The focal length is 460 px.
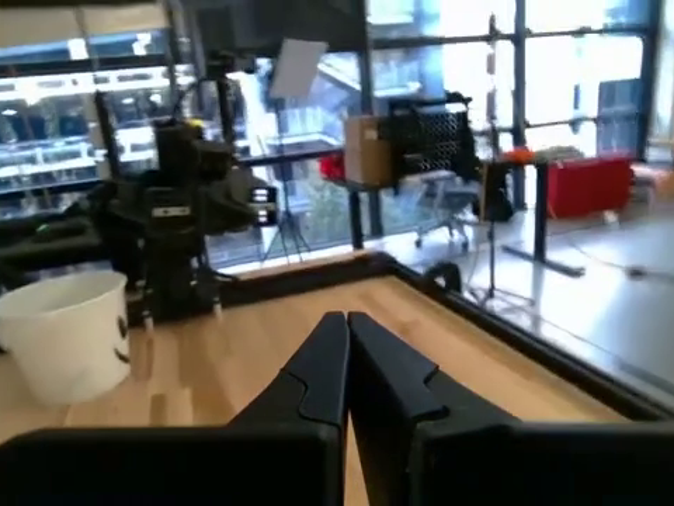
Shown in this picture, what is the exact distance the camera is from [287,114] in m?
3.539

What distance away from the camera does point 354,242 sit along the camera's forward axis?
9.959 feet

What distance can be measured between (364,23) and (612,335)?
2.765 metres

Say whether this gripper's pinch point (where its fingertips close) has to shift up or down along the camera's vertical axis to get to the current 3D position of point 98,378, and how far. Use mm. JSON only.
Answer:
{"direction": "down", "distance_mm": 126}

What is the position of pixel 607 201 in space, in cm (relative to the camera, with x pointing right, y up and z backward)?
(231.8, 44.1, -405.2)

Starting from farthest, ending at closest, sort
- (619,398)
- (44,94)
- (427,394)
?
(44,94) > (619,398) > (427,394)

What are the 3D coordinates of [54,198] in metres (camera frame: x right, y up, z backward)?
(-2.086, 0.398, -3.209)

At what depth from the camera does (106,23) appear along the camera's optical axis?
9.841 feet

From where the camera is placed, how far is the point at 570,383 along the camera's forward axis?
0.462 metres

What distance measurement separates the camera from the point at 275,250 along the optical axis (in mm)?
3754

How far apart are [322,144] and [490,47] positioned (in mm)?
1672

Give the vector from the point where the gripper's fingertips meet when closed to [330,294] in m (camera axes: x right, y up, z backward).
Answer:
(-0.015, -0.050, -0.644)

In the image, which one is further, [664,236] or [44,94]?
[664,236]

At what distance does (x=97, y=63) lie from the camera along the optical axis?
122.66 inches

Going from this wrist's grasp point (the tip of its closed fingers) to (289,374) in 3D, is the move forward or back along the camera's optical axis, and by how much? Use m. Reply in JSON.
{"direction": "back", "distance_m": 0.037}

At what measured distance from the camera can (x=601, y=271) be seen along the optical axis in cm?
302.6

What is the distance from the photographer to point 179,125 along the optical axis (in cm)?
58.3

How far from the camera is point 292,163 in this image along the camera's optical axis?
3.623 m

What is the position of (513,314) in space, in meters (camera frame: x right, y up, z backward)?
(0.964, -0.337, -2.568)

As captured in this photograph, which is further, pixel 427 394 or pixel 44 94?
pixel 44 94

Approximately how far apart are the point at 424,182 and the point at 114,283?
2.168 metres

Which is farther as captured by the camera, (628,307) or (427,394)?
(628,307)

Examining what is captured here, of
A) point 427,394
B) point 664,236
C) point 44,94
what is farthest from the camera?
point 664,236

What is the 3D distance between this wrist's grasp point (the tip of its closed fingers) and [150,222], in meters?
0.465

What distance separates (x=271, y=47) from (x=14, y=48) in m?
1.733

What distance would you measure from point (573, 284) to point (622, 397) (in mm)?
2740

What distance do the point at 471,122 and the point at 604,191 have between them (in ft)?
6.958
